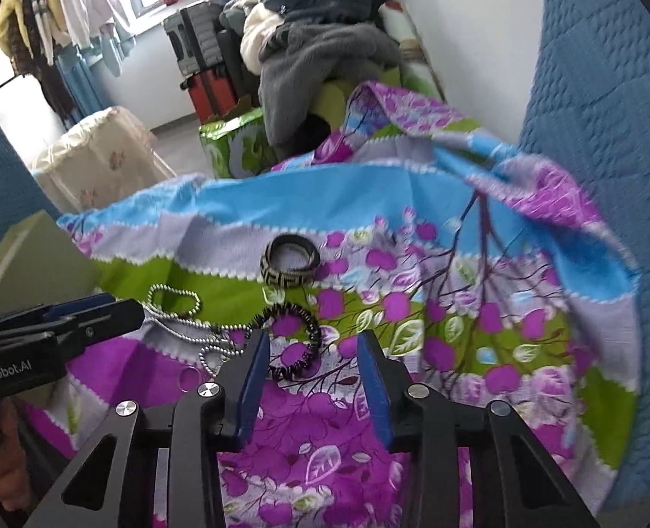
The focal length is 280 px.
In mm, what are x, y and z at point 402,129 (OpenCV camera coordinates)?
(120, -203, 381)

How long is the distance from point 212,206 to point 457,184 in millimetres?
238

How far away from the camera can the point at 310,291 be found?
0.673ft

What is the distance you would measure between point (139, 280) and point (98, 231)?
192 mm

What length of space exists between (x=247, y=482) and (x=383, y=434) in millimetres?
114

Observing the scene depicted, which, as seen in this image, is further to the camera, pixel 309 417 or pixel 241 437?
pixel 309 417

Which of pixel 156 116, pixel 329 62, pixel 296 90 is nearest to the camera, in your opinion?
pixel 329 62

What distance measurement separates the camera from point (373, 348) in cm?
10.2

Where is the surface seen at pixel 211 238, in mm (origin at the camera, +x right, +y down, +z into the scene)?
(-106, -24, 246)

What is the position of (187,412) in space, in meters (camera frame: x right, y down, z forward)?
(-0.036, 0.040, 0.061)

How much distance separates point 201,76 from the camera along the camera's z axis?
3.687 feet

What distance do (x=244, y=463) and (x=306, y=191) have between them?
0.229 metres

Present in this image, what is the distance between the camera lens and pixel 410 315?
0.169 meters

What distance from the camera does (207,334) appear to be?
190 mm

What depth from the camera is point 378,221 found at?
225 millimetres

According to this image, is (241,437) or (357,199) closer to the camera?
(241,437)

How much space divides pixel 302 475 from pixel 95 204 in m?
0.684

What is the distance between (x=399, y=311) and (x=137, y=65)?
245.0cm

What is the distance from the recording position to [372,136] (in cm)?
43.2

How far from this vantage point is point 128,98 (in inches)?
62.22

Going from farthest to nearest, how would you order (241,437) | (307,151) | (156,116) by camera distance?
(156,116), (307,151), (241,437)

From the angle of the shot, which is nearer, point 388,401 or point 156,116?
point 388,401

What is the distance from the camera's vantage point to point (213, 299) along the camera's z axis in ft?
0.685
